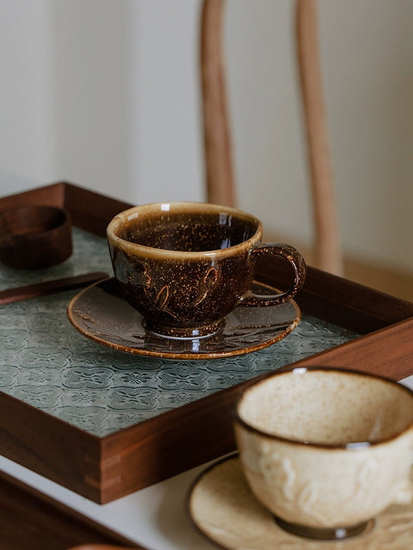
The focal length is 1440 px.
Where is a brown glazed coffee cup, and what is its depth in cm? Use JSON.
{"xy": [192, 264], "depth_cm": 86.4}
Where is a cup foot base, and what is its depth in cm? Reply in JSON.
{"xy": [325, 531], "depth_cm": 72.3}
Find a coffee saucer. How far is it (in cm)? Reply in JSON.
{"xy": [137, 340], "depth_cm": 89.1}
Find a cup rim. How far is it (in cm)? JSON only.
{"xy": [184, 253], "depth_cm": 86.2}
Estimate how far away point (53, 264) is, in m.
1.078
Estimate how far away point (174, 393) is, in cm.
85.4
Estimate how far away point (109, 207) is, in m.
1.151
